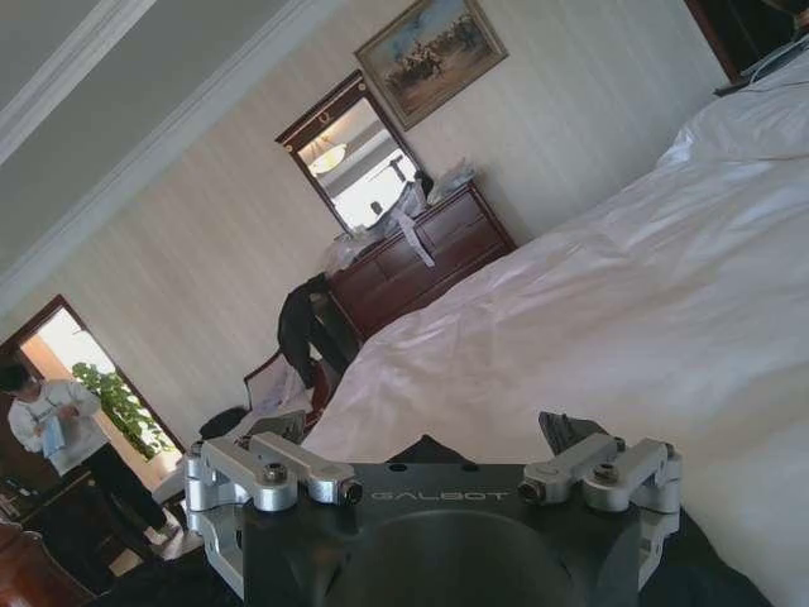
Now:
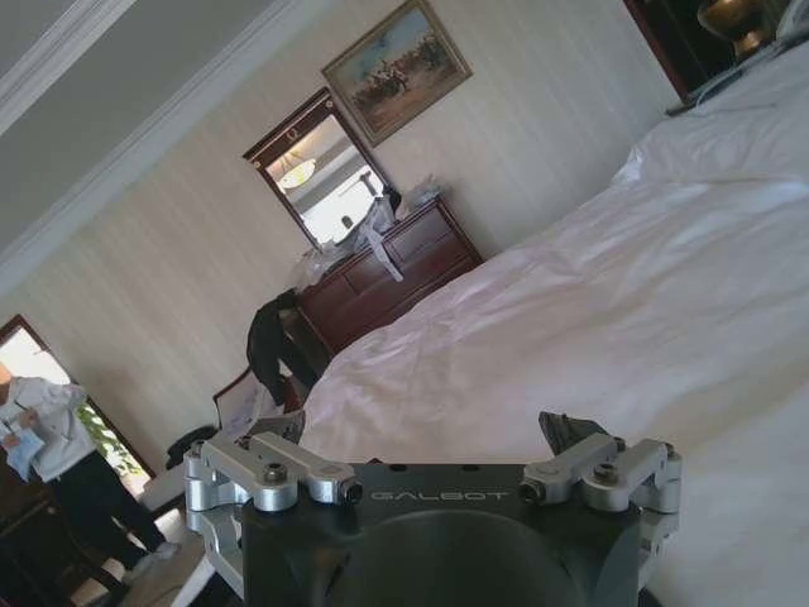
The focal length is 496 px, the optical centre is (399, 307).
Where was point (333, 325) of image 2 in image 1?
[363, 310]
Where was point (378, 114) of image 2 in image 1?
[411, 97]
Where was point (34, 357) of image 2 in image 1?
[74, 336]
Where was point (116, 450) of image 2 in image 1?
[150, 428]
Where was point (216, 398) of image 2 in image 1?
[247, 380]
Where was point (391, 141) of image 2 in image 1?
[423, 124]
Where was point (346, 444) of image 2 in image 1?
[386, 424]
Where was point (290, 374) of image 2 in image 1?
[320, 358]
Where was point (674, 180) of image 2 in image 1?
[730, 159]
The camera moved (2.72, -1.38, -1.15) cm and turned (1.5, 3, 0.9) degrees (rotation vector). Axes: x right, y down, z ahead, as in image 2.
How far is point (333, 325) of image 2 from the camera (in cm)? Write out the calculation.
In image 1: (363, 310)
Lens distortion: small
Corrected for the turn = (363, 310) rotated by (-1.5, -3, -0.9) degrees = (337, 324)
Shift in x = 337 - 333 = 4 px, too small to triangulate
Estimated depth: about 325.5 cm
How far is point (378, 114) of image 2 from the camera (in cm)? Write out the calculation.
In image 1: (411, 97)
Lens distortion: small
Corrected for the turn = (411, 97) rotated by (-1.5, -3, -0.9) degrees = (382, 112)
Shift in x = 382 - 378 = 4 px, too small to triangulate
Estimated depth: about 336.5 cm
